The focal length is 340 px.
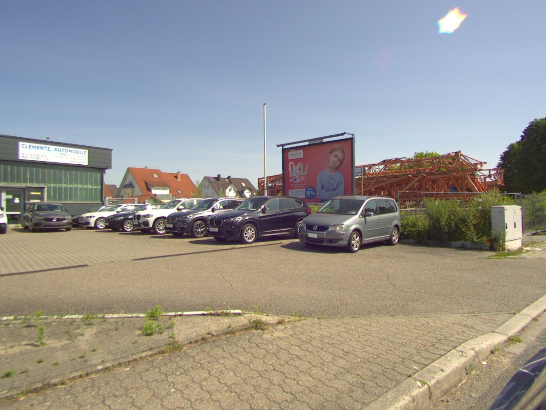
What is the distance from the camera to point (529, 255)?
32.9ft

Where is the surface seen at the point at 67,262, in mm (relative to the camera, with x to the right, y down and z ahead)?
(-4686, 1265, 7532)

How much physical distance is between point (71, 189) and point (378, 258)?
21.4m

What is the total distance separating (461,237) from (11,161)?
23900 millimetres

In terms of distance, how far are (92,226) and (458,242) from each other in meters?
18.8

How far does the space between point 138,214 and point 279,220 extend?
22.9ft

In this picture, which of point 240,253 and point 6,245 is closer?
point 240,253

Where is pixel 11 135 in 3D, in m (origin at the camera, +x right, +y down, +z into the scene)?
(-15.68, -3.98, 19.57)

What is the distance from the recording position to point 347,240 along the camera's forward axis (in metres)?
9.67

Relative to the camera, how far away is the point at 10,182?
19.8 metres

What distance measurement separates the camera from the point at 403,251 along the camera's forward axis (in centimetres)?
1012

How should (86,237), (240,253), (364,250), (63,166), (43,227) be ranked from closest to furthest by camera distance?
(240,253) < (364,250) < (86,237) < (43,227) < (63,166)

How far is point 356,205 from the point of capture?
12.7 m

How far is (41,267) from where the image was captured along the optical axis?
7.00 metres

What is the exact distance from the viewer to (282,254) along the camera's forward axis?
899 centimetres

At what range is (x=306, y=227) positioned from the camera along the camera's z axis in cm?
1017

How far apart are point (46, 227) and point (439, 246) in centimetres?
1728

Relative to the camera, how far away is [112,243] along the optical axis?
1115cm

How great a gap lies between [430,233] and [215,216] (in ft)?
25.5

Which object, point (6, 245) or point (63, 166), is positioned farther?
point (63, 166)

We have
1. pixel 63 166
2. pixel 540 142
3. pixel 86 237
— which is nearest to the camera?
pixel 86 237

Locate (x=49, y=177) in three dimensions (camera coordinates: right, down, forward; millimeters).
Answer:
(-14531, -1696, 21388)

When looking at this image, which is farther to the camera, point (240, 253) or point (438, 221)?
point (438, 221)
